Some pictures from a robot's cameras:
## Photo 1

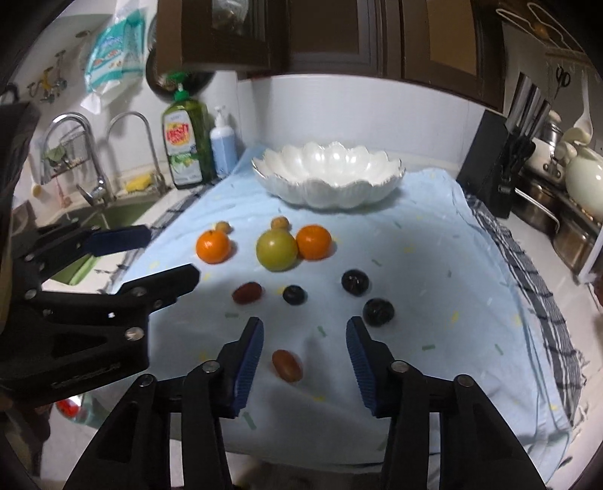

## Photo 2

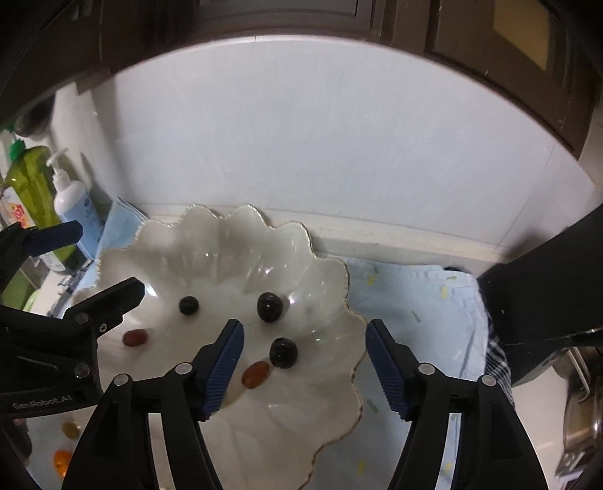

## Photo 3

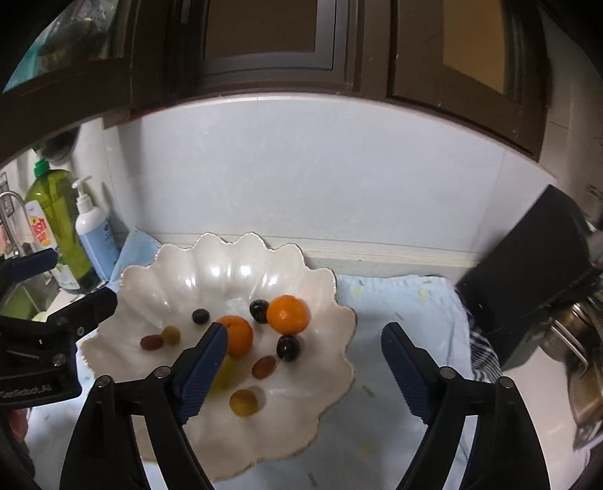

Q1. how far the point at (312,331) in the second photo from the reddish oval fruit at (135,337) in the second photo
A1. Roughly 18.6 centimetres in a straight line.

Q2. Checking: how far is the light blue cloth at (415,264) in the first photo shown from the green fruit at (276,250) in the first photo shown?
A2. Close to 17.0 centimetres.

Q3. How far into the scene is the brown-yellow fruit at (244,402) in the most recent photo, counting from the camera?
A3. It's 17.4 centimetres away.

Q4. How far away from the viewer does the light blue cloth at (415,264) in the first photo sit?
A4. Close to 26.8 centimetres.

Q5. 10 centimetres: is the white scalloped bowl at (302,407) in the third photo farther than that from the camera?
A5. yes

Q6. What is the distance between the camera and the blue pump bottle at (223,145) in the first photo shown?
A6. The camera is 47.7 centimetres from the blue pump bottle at (223,145) in the first photo shown.

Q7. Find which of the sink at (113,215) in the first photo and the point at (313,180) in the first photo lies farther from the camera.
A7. The farther one is the sink at (113,215) in the first photo.

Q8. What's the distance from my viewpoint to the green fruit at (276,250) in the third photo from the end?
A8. Roughly 25.2 centimetres.

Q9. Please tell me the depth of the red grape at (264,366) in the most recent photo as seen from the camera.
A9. 21.3 centimetres, roughly.

